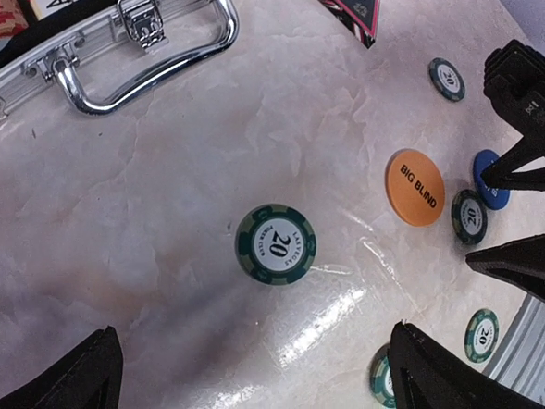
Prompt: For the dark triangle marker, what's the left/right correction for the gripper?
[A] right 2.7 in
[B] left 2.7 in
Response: [A]

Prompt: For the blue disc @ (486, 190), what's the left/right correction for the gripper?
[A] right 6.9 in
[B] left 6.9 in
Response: [A]

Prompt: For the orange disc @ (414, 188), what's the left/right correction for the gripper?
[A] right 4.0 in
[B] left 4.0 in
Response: [A]

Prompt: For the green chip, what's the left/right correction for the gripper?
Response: Right 0.5 in.

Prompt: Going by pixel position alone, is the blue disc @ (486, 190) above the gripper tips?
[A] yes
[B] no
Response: [A]

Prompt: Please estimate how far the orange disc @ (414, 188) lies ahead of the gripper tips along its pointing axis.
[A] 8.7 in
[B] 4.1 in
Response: [B]

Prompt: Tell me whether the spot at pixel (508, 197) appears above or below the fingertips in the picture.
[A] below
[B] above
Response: [B]

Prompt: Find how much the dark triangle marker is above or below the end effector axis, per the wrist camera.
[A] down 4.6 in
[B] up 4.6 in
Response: [B]

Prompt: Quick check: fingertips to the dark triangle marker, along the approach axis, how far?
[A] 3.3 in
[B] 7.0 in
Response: [B]

